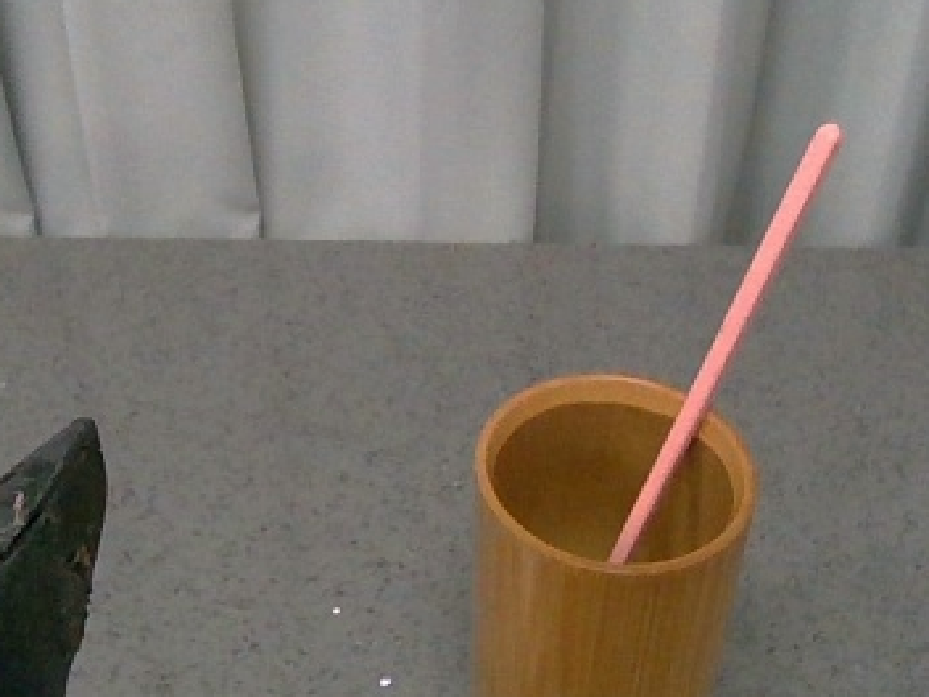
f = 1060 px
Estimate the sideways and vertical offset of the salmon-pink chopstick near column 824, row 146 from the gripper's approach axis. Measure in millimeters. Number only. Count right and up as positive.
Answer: 109, -69
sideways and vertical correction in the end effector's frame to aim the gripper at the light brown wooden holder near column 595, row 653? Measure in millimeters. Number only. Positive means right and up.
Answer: 39, -188
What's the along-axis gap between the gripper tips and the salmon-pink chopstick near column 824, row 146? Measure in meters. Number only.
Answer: 0.203
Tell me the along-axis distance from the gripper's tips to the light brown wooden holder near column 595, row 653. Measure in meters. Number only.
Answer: 0.119
